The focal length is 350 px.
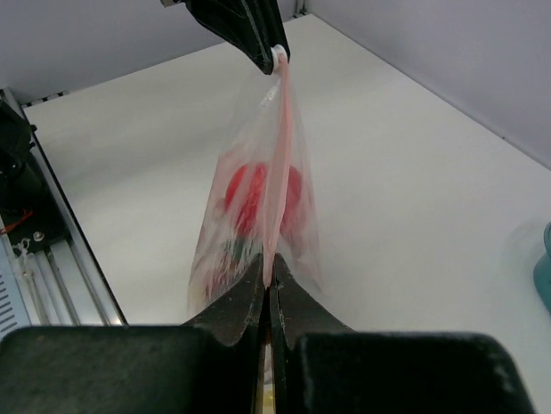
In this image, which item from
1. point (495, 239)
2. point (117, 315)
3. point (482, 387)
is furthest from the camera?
point (495, 239)

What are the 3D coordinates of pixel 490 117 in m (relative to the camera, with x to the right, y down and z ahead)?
(0.424, -0.175, 0.681)

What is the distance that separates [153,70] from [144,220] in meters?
0.38

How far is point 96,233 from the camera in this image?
19.52 inches

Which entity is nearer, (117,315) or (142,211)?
(117,315)

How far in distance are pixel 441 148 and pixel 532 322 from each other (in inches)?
12.56

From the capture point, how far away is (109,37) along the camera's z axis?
0.73 m

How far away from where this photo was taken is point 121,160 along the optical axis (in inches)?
22.87

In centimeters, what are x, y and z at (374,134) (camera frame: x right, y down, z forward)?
(18.2, -13.3, 64.3)

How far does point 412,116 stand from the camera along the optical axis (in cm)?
68.0

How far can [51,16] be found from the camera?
2.117ft

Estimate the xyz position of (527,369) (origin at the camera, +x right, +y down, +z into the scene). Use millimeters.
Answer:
(300, 194, 407)

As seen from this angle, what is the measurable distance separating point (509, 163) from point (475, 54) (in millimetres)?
216

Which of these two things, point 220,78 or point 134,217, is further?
point 220,78

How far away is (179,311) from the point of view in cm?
43.4

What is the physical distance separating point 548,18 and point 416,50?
0.24 metres

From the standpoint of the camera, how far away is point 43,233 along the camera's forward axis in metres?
0.48

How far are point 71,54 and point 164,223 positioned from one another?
0.46 metres

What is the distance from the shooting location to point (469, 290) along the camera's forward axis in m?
0.47

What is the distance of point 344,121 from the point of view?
66.2cm

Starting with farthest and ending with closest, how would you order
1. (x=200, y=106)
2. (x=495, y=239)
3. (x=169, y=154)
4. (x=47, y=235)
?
(x=200, y=106) > (x=169, y=154) > (x=495, y=239) > (x=47, y=235)

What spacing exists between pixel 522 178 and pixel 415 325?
0.36m

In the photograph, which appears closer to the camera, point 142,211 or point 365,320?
point 365,320
